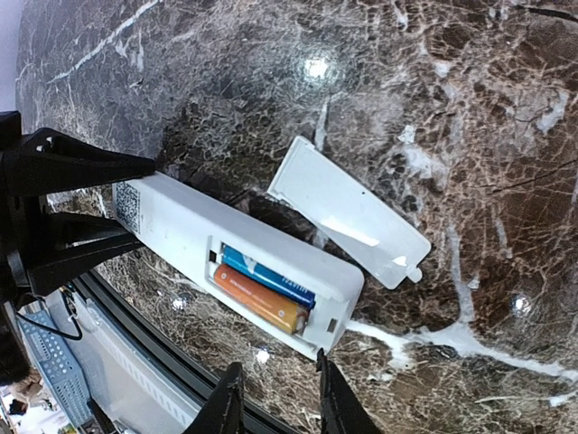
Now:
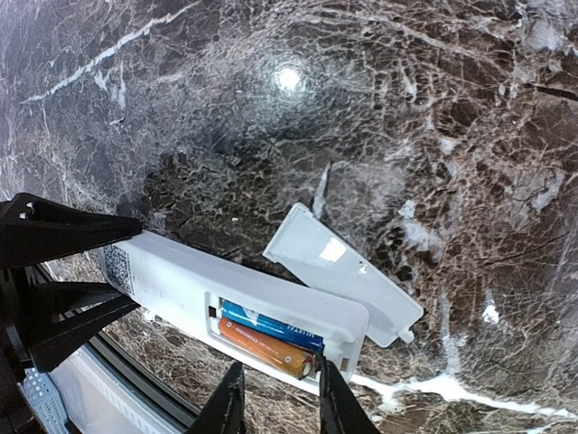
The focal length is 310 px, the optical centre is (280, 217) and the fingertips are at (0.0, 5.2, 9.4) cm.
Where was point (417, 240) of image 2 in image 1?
[420, 166]
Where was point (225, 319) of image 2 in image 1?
[222, 267]
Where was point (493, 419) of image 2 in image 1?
[512, 381]
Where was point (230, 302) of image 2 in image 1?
[231, 248]
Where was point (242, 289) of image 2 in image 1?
[242, 236]
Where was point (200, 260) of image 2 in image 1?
[205, 203]
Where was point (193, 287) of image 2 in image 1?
[196, 230]
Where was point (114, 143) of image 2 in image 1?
[133, 104]
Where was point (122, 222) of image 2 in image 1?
[135, 162]
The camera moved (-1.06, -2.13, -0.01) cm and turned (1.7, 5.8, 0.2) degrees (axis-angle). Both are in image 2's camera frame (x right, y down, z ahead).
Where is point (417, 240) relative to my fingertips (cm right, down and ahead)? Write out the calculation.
In image 1: (420, 166)
Lens distortion: too large to triangulate
Depth ~ 9.7 cm
Right of the camera ~ 4.6 cm
Down from the camera ~ 0.7 cm
From the fingertips = (right, down, depth) - fingertips = (4.6, 0.7, 9.7) - (0.0, 5.2, 9.4) = (4.6, -4.5, 0.3) cm
Between the fingers? no
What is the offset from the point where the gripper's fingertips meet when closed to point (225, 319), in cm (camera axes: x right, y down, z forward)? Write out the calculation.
In image 1: (222, 267)
Lens distortion: too large to triangulate
Depth ~ 11.9 cm
Right of the camera ~ -2.2 cm
Down from the camera ~ 4.1 cm
From the fingertips = (right, down, depth) - fingertips = (-2.2, 4.1, 11.9) - (0.0, 5.2, 9.4) = (-2.2, -1.1, 2.5) cm
Between the fingers? no
